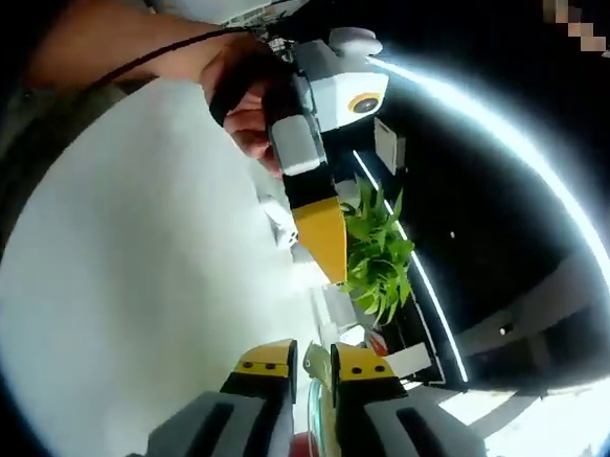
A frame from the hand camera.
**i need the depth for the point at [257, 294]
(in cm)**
about 26.5 cm

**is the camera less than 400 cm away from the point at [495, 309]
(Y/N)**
Y

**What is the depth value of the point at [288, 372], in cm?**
about 7.3 cm

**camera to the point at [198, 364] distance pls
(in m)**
about 0.110 m

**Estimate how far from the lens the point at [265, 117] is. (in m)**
about 0.122 m

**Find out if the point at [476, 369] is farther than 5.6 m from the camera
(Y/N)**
N

